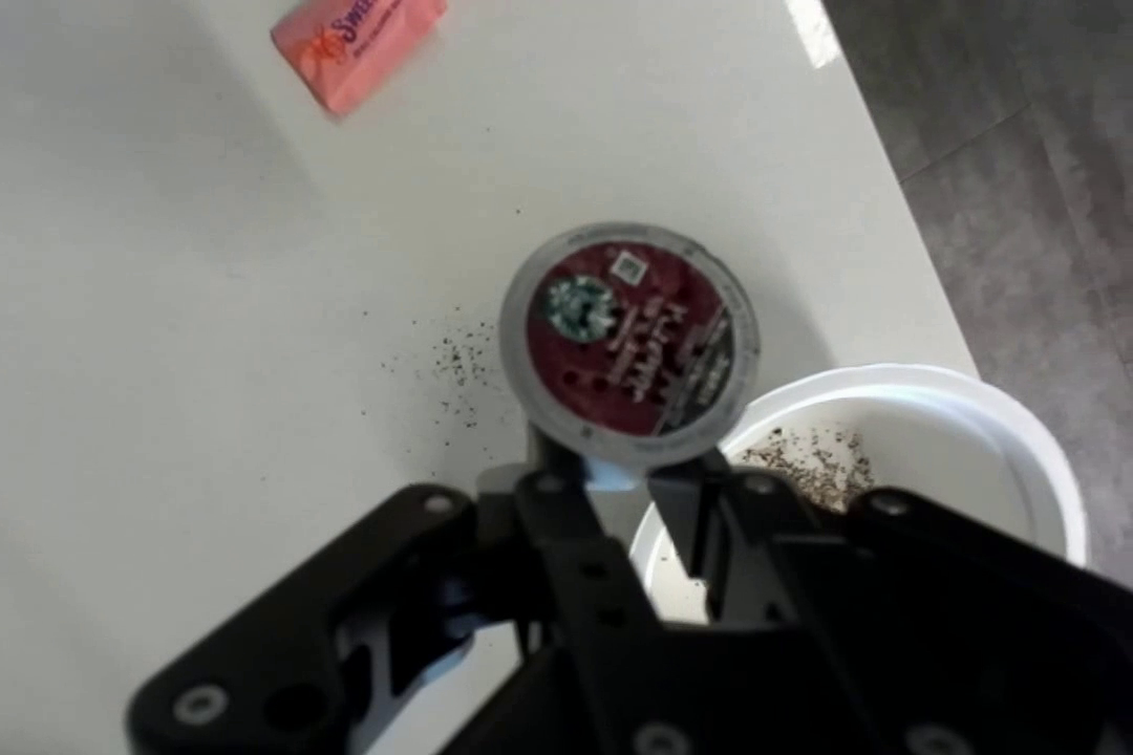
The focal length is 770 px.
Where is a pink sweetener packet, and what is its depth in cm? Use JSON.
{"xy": [357, 47], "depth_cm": 24.0}
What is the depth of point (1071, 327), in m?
1.123
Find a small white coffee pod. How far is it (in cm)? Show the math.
Location: (635, 341)
Opposite edges: (501, 307), (752, 380)
Span in the image = √((752 − 501)² + (380 − 307)²) = 261 px
True span ≈ 4.8 cm
Distance from the camera = focal length × true span ÷ span in the image = 770 × 4.8 ÷ 261 = 14.2 cm
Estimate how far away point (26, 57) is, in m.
0.240
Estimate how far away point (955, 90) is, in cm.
103.1
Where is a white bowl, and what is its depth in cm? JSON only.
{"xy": [1063, 493], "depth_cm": 24.6}
